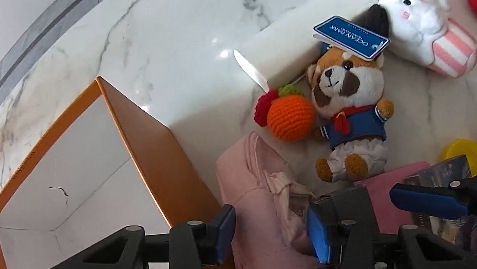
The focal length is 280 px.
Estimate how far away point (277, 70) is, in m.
0.247
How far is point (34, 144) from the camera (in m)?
0.314
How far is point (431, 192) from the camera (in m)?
0.144
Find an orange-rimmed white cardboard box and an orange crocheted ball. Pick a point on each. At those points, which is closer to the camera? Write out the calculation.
Orange-rimmed white cardboard box: at (107, 168), depth ≈ 26.1 cm
Orange crocheted ball: at (291, 115), depth ≈ 22.9 cm
Depths: 22.9 < 26.1
Answer: orange crocheted ball
